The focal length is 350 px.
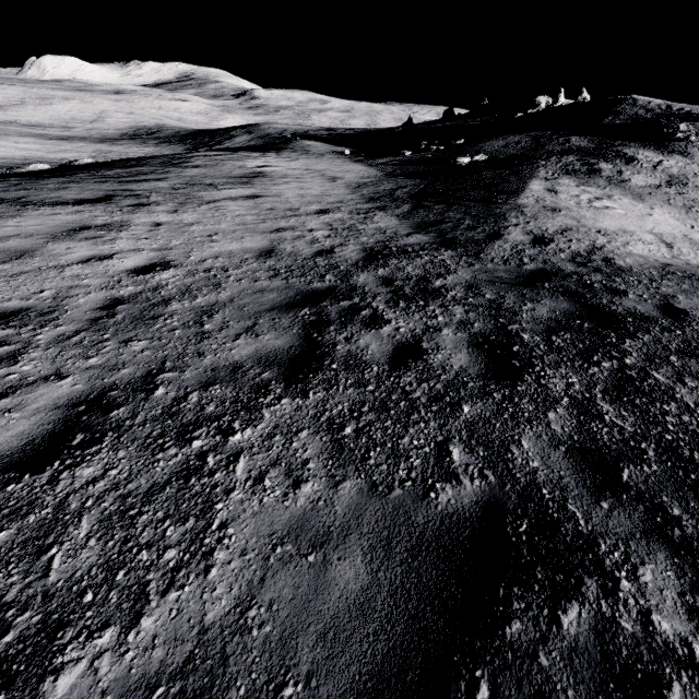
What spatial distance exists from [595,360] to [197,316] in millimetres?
4844

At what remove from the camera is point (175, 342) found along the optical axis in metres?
4.07

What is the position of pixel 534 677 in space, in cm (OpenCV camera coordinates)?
(83, 148, 157)

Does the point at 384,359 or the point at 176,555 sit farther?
the point at 384,359

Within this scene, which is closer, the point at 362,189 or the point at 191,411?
the point at 191,411

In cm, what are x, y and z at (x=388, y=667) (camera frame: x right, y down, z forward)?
(18, 146, 160)

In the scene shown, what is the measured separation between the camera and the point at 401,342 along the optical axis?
4191 millimetres

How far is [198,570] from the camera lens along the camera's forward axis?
1957 mm

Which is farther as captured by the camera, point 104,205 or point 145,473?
point 104,205

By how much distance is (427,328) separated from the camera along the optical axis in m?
4.52

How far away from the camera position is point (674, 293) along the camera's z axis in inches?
222

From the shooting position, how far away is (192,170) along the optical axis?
14742 millimetres

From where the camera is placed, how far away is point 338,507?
231 cm

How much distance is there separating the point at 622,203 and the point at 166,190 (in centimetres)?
1572

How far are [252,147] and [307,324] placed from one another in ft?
205

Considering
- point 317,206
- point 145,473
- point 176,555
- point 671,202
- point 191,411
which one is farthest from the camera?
point 671,202

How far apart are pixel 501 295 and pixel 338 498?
4.40 metres

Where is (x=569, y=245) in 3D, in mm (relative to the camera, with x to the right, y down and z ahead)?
(5015, -2377, 7965)

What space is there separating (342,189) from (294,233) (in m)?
7.01

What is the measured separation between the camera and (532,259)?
283 inches

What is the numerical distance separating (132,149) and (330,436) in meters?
72.5

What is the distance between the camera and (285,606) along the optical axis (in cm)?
181

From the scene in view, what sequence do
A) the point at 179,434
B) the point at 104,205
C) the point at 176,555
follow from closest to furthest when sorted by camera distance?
1. the point at 176,555
2. the point at 179,434
3. the point at 104,205
